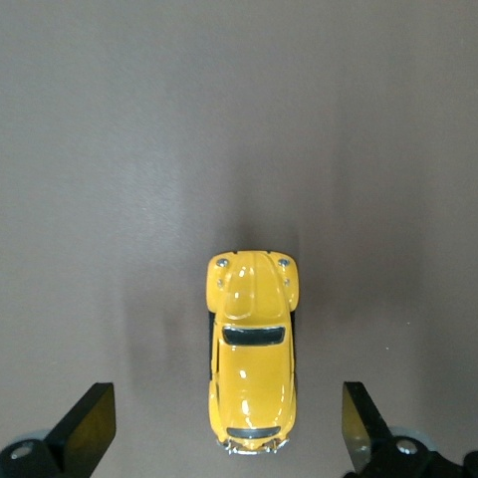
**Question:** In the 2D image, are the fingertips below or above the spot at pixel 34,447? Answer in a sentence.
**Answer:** The fingertips appear above the spot at pixel 34,447 in the 2D image.

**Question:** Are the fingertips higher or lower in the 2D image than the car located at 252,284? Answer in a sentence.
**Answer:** The fingertips are lower in the 2D image.

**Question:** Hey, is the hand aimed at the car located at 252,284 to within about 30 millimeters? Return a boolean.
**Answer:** false

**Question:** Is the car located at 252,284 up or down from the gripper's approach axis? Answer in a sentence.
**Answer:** In the end effector's frame, pointing straight at the car located at 252,284 requires the gripper to move up.

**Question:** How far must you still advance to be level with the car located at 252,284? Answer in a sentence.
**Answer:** Measured along the approach axis, the fingertips are short of the car located at 252,284 by 2.8 centimeters.

